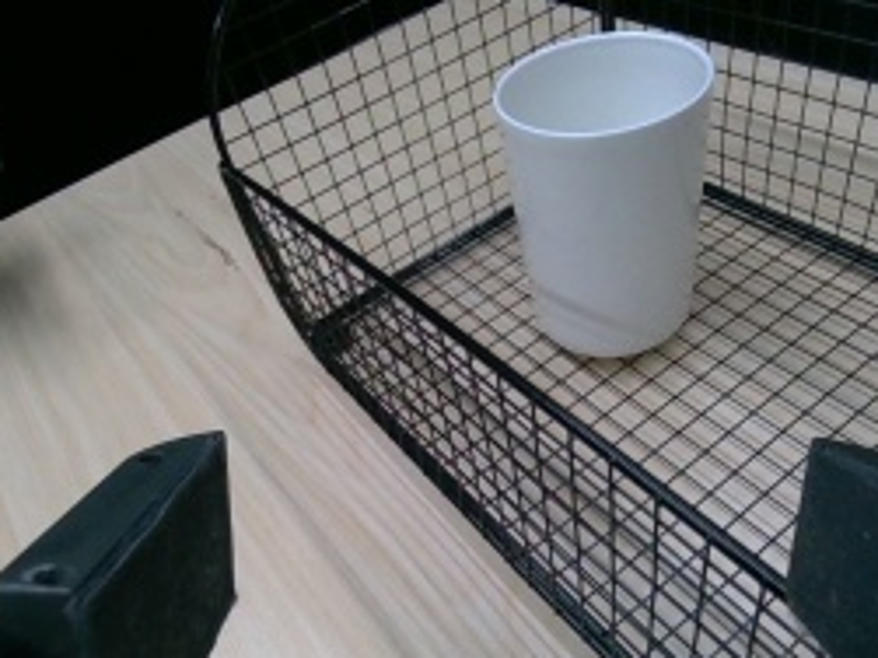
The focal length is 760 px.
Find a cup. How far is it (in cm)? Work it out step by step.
Position in the image: (606, 194)
Edge pixels: (512, 192), (701, 192)
Apparent span = 701 − 512 = 189 px
Real span ≈ 6.5 cm
Distance from the camera = focal length × real span ÷ apparent span = 760 × 6.5 ÷ 189 = 26.1 cm
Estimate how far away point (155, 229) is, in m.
0.481
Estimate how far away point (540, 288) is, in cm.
29.8
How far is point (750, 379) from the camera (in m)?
0.294
